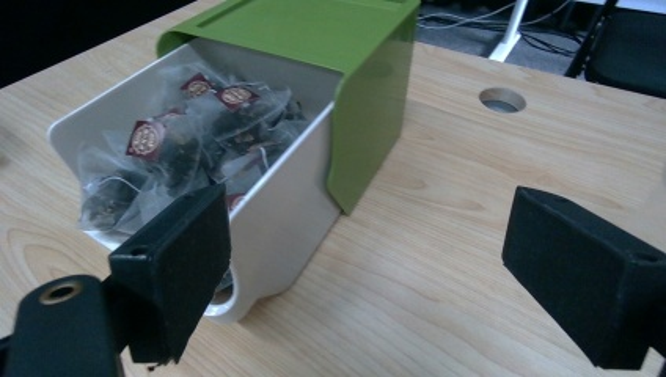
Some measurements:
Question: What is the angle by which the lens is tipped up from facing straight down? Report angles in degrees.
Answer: 42°

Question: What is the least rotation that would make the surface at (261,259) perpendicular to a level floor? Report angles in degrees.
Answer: 1°

